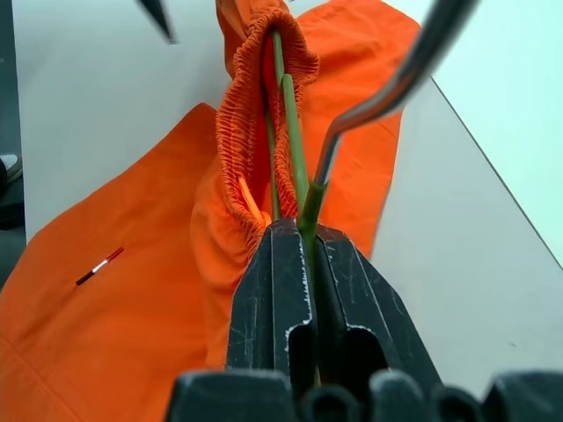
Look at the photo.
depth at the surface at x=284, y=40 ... 0.169 metres
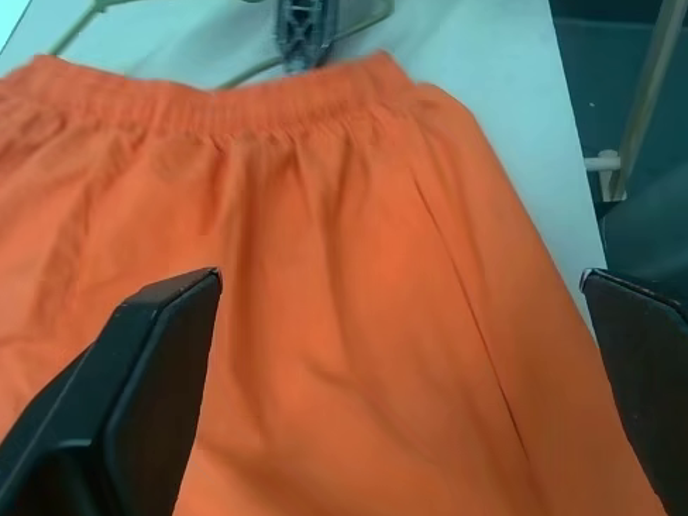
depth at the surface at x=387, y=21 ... 0.347 metres
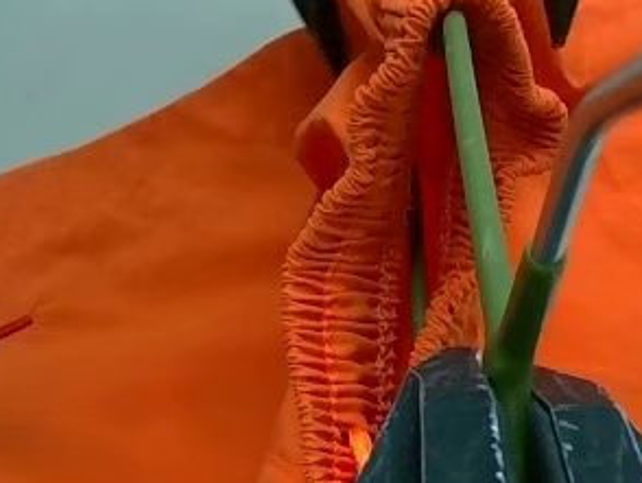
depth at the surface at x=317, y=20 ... 0.217 metres
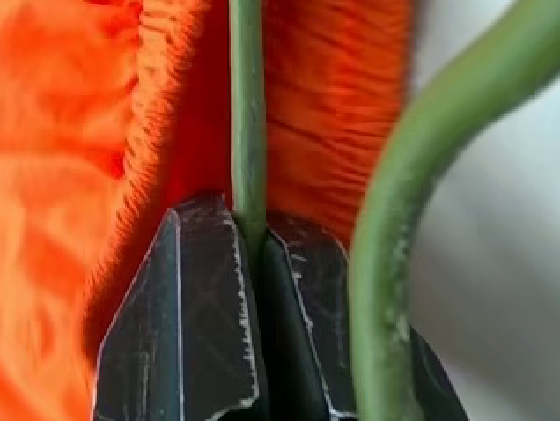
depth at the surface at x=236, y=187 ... 0.083 metres
